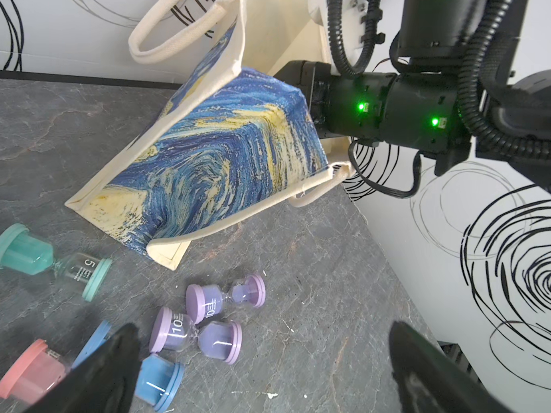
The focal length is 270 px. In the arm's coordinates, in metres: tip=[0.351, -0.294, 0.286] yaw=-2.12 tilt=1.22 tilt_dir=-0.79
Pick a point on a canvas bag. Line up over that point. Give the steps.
Canvas bag: pixel (230, 99)
Where the gripper would land: (121, 384)
Error right in the picture ~ -0.013 m (as if seen from straight overhead; perspective puts the point's pixel right of the landing spot)
Error up in the picture ~ 0.147 m
Picture right, in the arm's axes = (cos(yaw), sin(yaw)) = (cos(-2.12), sin(-2.12)) = (-0.522, -0.853)
Picture up, in the arm's axes = (-sin(yaw), cos(yaw)) = (0.853, -0.522)
Move = error right * picture right + error up * picture up = -0.013 * (-0.522, -0.853) + 0.147 * (0.853, -0.522) = (0.132, -0.066) m
Target = tip + move = (0.351, -0.294) + (0.132, -0.066) = (0.483, -0.360) m
Distance to move = sqrt(0.132**2 + (-0.066)**2) = 0.148 m
Already lined up (within 0.02 m)? 0.148 >= 0.02, so no
